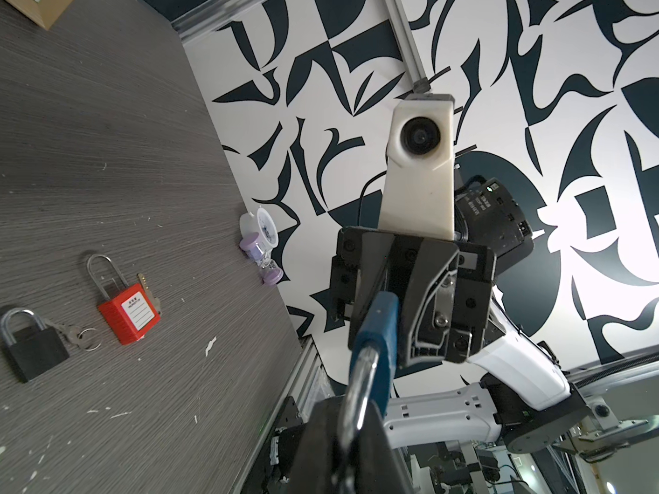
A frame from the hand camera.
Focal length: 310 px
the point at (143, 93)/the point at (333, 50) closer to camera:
The point at (143, 93).
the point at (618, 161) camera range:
623 mm.
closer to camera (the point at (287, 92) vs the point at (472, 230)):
The point at (472, 230).
